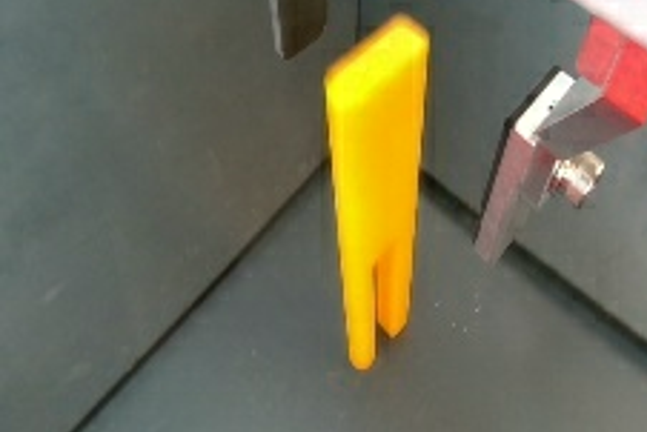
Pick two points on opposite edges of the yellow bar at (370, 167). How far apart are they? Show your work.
Physical size ≈ 14.9 cm
Edges: (356, 367), (380, 30)
Size in the image = √((380 − 356)² + (367 − 30)²) = 338 px
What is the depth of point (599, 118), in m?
0.09
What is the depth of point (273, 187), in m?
0.30
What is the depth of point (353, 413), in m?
0.24
